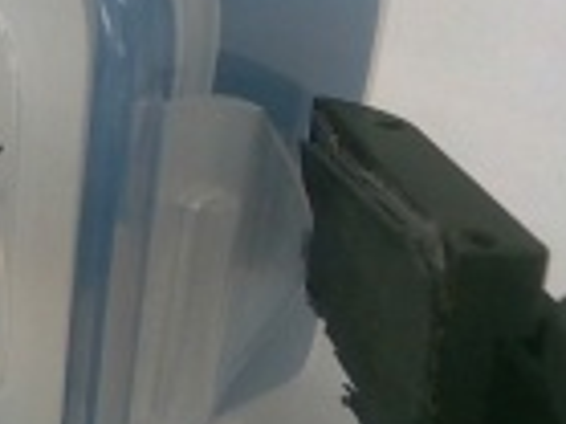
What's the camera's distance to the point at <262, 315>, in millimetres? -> 111 millimetres
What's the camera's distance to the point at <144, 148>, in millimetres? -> 80 millimetres
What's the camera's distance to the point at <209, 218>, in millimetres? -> 91 millimetres
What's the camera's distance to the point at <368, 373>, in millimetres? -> 88 millimetres
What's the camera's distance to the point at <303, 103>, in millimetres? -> 104 millimetres
